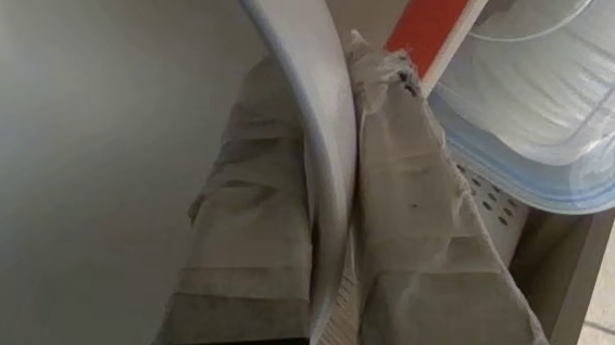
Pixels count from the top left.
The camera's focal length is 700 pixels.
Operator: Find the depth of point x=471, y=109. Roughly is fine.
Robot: It's about 36 cm away.
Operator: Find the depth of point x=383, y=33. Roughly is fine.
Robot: It's about 13 cm away.
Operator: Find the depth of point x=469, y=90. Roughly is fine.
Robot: It's about 35 cm away.
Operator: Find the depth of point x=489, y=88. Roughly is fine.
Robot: It's about 34 cm away.
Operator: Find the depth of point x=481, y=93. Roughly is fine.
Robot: It's about 35 cm away.
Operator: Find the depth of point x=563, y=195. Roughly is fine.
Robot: It's about 34 cm away.
